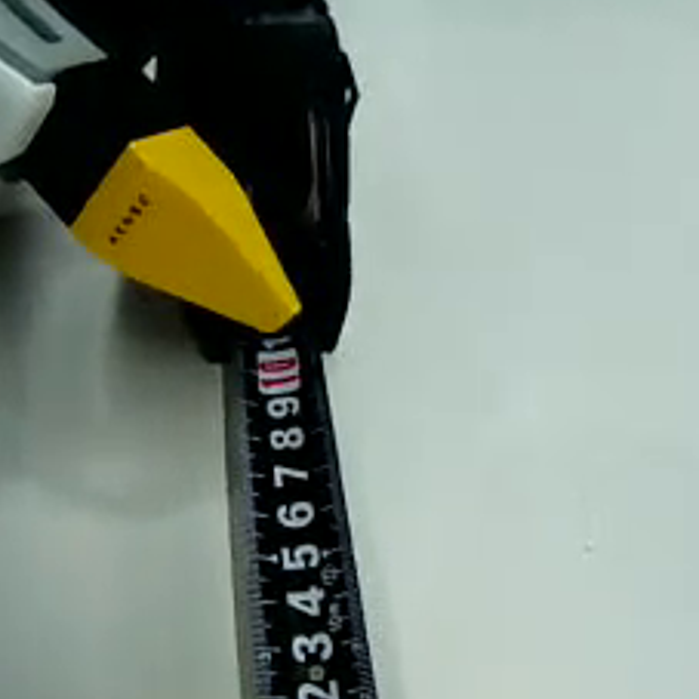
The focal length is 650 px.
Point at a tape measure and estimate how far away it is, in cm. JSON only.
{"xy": [315, 697], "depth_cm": 11.7}
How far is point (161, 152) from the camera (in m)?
0.119
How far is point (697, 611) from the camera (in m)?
0.137
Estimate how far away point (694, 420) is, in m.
0.164
